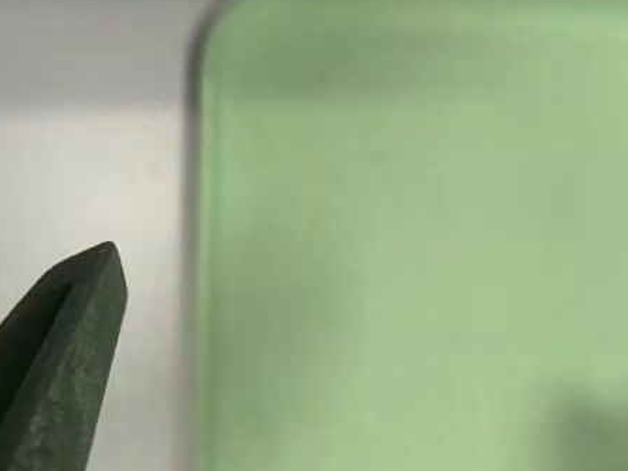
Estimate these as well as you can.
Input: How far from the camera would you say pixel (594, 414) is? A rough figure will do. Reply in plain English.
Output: The image puts pixel (594, 414) at a depth of 28 centimetres.
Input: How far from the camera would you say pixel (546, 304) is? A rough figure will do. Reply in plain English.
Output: The image puts pixel (546, 304) at a depth of 29 centimetres.
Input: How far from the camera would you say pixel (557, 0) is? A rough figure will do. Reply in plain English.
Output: The image puts pixel (557, 0) at a depth of 33 centimetres.
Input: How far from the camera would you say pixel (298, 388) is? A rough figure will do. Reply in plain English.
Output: The image puts pixel (298, 388) at a depth of 28 centimetres.
